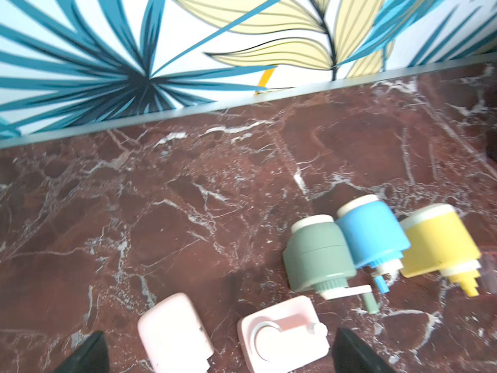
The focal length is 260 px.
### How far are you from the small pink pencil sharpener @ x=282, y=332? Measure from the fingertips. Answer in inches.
7.1 inches

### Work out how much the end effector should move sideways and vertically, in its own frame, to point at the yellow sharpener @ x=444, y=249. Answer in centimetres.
right 24.3 centimetres; down 9.5 centimetres

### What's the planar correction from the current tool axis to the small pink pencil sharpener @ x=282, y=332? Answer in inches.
right 2.3 inches; down 5.4 inches

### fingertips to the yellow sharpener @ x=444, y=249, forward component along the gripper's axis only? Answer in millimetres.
165 millimetres

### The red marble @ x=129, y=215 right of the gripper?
no

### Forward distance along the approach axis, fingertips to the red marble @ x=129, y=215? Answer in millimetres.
259 millimetres

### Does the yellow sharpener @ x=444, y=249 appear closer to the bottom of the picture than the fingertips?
no

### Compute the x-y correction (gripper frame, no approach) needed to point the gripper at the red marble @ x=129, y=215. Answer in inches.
left 5.2 inches; down 4.4 inches

